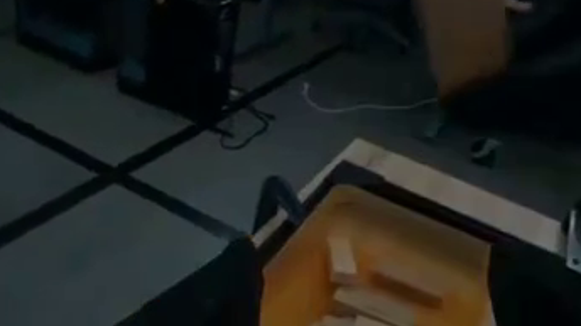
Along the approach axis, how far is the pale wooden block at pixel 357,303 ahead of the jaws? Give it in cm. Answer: roughly 33.6 cm
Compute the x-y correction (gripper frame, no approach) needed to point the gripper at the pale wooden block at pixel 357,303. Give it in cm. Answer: 1.1 cm right, 22.6 cm down
